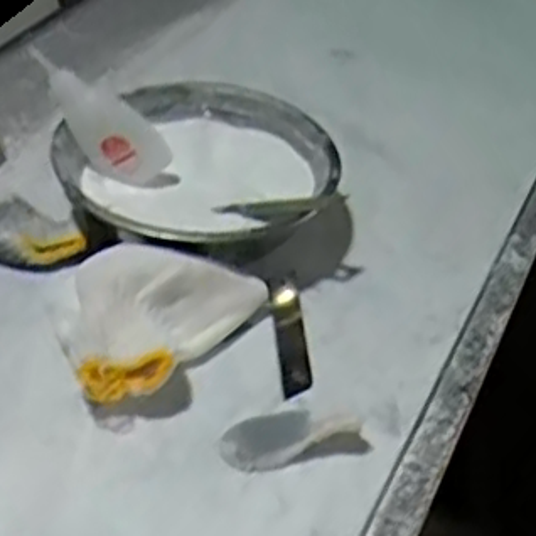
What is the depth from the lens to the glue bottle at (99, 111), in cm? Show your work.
Edge pixels: (28, 48), (163, 169)
Actual size across the line of sight ≈ 10.7 cm
Size in the image = √((163 - 28)² + (169 - 48)²) = 181 px
Focal length ≈ 950 px
Depth = focal length · actual size / size in the image = 950 · 10.7 / 181 = 56.2 cm
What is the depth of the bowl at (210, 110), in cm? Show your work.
Edge pixels: (55, 171), (340, 155)
Actual size across the line of sight ≈ 17.6 cm
Size in the image = √((340 - 55)² + (171 - 155)²) = 285 px
Depth = focal length · actual size / size in the image = 950 · 17.6 / 285 = 58.7 cm
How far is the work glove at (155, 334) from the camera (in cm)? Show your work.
Edge pixels: (74, 294), (268, 294)
Actual size across the line of sight ≈ 9.9 cm
Size in the image = 268 - 74 = 194 px
Depth = focal length · actual size / size in the image = 950 · 9.9 / 194 = 48.5 cm
